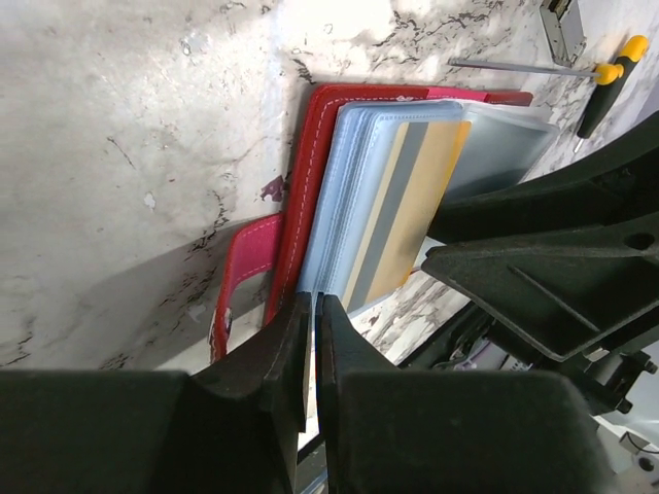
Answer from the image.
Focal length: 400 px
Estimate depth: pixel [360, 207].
0.140 meters from the camera.

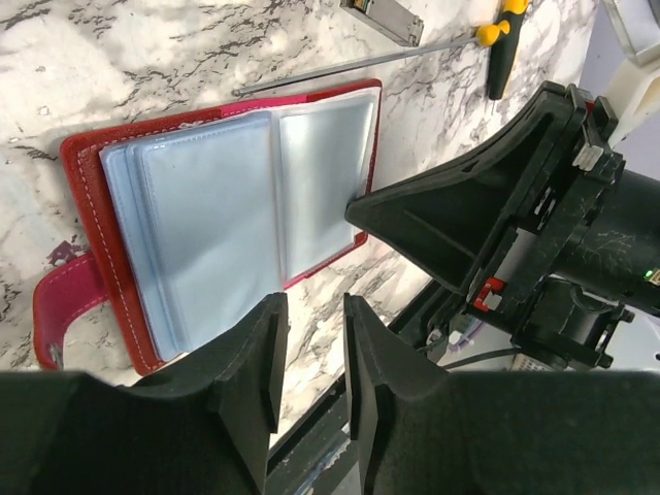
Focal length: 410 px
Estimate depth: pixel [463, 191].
0.196 meters from the camera.

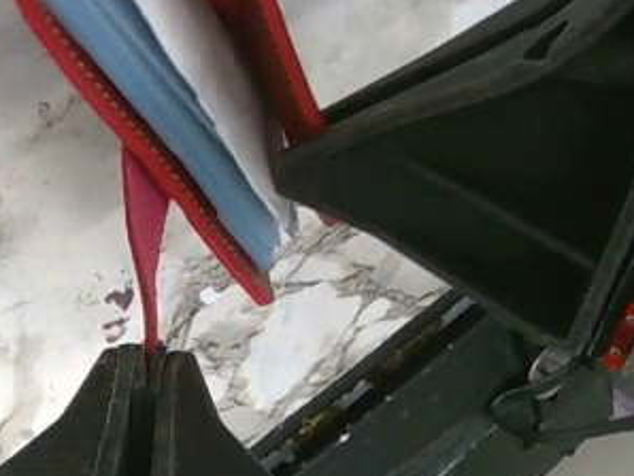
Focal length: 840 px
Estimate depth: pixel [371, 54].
0.293 meters from the camera.

